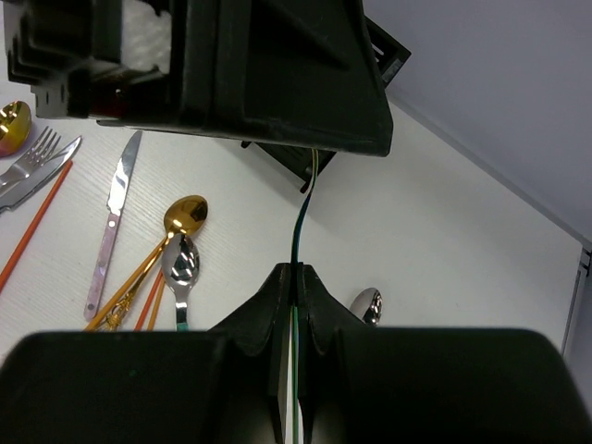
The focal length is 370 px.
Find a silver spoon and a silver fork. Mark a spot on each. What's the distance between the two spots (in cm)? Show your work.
Silver spoon: pixel (181, 254), depth: about 39.7 cm
Silver fork: pixel (42, 150), depth: about 41.6 cm
Difference in the image plane: about 20.6 cm
Depth difference = 41.6 - 39.7 = 1.9 cm
Total distance = sqrt(difference in the image plane^2 + depth difference^2) = sqrt(20.6^2 + 1.9^2) = 20.7 cm
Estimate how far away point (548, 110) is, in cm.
50.8
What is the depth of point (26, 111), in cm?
40.2
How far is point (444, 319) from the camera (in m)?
0.492
